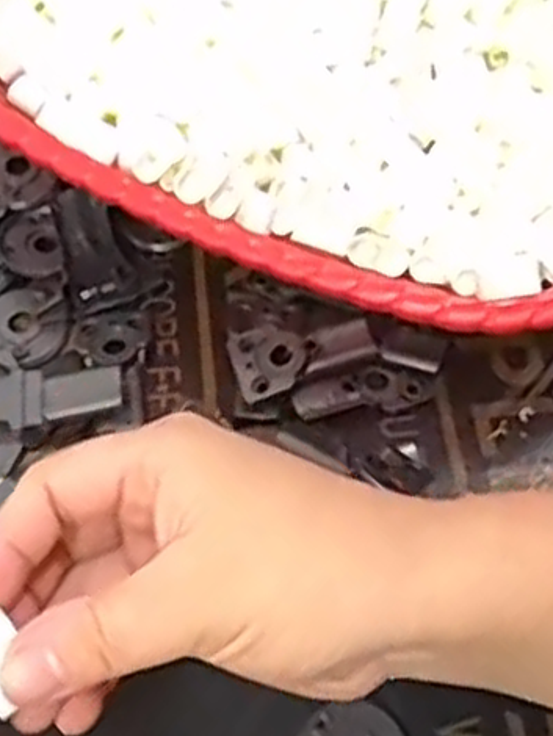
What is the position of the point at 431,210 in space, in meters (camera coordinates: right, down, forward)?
(0.070, -0.071, 0.469)

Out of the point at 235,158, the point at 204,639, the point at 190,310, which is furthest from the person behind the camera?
the point at 190,310

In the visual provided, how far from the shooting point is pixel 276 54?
18.37 inches

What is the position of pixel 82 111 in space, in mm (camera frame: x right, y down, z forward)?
(-82, -108, 434)

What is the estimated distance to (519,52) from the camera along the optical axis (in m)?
0.480

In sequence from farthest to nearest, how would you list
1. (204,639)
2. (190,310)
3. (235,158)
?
(190,310) > (235,158) > (204,639)

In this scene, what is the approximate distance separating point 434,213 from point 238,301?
97 mm

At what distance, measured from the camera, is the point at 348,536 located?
29.3 centimetres

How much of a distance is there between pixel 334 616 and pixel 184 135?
23.0cm

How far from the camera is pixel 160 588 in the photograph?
282mm

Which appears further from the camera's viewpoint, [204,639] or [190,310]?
[190,310]

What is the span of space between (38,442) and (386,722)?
17.5 centimetres

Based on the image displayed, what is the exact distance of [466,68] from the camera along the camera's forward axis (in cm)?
48.5

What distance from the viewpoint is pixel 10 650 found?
0.282m

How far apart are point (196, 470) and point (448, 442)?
172 mm

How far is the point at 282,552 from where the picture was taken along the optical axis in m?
0.286

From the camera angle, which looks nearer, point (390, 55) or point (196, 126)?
point (196, 126)

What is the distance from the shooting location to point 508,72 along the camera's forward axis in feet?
1.576

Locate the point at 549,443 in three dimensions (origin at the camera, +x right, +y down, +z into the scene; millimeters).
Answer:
(114, 31, 440)

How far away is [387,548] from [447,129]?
250 millimetres

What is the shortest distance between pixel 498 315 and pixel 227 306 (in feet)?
0.454

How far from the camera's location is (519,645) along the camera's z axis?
30.1 centimetres

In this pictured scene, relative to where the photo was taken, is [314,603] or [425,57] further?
[425,57]
